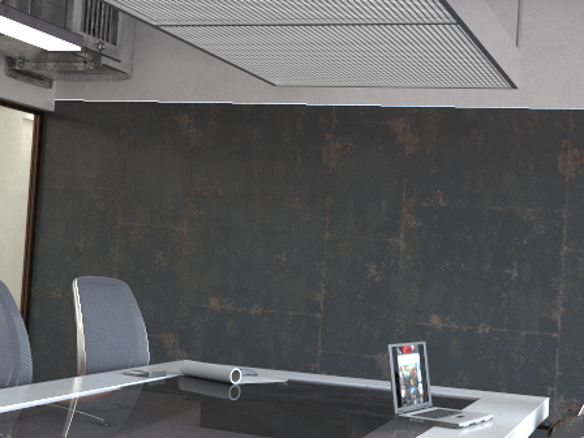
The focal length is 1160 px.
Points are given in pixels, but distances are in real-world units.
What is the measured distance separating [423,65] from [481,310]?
10.9 ft

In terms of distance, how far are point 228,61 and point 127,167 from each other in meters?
3.93

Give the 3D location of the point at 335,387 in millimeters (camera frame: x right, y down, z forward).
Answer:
(199, 774, 5311)

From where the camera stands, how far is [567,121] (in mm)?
8502

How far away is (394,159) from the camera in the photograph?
350 inches

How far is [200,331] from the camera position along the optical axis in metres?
9.32

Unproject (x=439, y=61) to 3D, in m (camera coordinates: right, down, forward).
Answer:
(0.71, -0.76, 5.58)

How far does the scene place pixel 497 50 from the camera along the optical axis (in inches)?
212

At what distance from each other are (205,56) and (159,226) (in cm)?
144

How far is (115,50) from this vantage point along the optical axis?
802cm

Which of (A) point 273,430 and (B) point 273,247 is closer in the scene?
(A) point 273,430

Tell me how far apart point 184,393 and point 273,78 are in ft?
7.49

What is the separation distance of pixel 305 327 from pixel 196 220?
1.26m

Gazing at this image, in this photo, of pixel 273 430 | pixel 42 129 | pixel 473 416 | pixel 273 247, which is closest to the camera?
pixel 273 430

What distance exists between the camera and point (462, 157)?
28.6 ft

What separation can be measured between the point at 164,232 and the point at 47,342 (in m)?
1.42

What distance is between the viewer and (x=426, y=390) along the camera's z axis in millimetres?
4614

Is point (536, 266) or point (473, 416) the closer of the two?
point (473, 416)

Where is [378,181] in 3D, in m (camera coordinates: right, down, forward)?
(0.67, -0.29, 8.92)

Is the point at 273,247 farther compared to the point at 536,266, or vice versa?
the point at 273,247

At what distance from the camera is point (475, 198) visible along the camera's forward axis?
8681mm

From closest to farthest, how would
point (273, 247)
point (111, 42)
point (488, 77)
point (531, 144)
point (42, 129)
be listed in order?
point (488, 77) → point (111, 42) → point (531, 144) → point (273, 247) → point (42, 129)

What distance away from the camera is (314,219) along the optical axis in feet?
29.7
